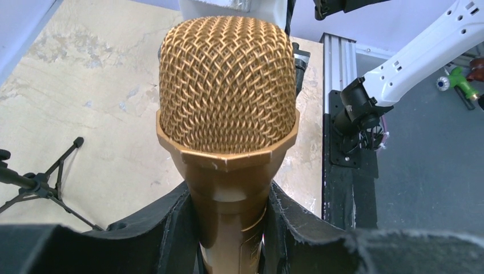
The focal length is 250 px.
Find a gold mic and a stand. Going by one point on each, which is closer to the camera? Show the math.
Gold mic: pixel (227, 114), depth ≈ 6.8 cm
Stand: pixel (36, 189), depth ≈ 37.1 cm
Depths: 6.8 < 37.1
Closer: gold mic
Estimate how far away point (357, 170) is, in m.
0.536
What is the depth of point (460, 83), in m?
0.654
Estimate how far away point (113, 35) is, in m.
0.606
